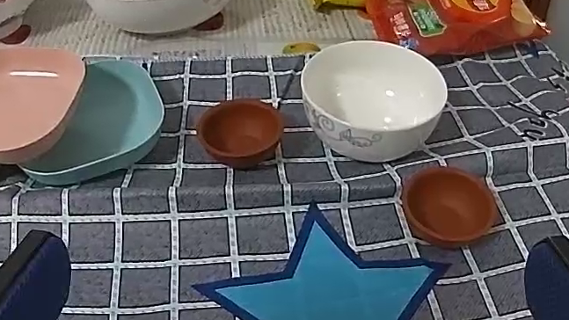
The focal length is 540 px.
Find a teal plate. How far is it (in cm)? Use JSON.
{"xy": [119, 116], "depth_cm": 48.8}
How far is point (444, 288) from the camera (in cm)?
34.7
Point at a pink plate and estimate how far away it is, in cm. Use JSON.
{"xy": [6, 105], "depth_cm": 44.8}
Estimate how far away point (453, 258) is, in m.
0.369
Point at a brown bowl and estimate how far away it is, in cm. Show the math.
Position in the image: (241, 133)
Edge pixels: (197, 134), (281, 134)
Size in the image = 281 - 197 = 84 px
Physical size ≈ 7.0 cm
Depth = focal length × physical size / size in the image = 540 × 7.0 / 84 = 45.0 cm
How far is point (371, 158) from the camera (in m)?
0.429
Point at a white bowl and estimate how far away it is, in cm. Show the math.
Position in the image: (373, 97)
Edge pixels: (304, 101), (445, 101)
Size in the image = 445 - 304 = 141 px
Physical size ≈ 11.8 cm
Depth = focal length × physical size / size in the image = 540 × 11.8 / 141 = 45.2 cm
